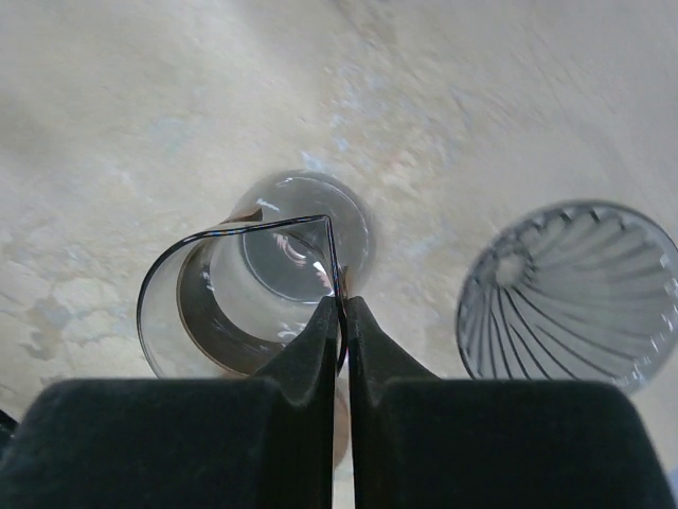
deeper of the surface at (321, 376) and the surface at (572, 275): surface at (572, 275)
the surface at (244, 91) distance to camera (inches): 9.6
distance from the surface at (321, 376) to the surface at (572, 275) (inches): 8.3
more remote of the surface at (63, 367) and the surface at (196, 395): surface at (63, 367)
